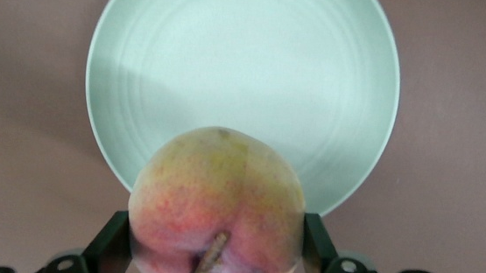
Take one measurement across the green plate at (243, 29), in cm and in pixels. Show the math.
True span ≈ 22.5 cm
Edge pixels: (91, 44), (398, 85)
Span in the image = sqrt((398 - 91)^2 + (85 - 44)^2) = 310 px
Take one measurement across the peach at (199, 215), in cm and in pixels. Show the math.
True span ≈ 7.4 cm
Edge pixels: (129, 211), (302, 223)
Span in the image = sqrt((302 - 129)^2 + (223 - 211)^2) = 173 px
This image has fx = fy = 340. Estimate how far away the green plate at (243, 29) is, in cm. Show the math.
Distance from the camera = focal length * true span / span in the image = 340 * 22.5 / 310 = 24.7 cm
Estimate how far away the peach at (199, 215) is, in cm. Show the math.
Distance from the camera = focal length * true span / span in the image = 340 * 7.4 / 173 = 14.5 cm
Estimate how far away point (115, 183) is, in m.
0.28
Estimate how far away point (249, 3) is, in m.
0.26
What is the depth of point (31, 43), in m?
0.26
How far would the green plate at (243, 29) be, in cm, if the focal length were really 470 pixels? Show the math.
Distance from the camera = focal length * true span / span in the image = 470 * 22.5 / 310 = 34.1 cm
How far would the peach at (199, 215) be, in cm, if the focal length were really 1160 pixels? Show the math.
Distance from the camera = focal length * true span / span in the image = 1160 * 7.4 / 173 = 49.6 cm
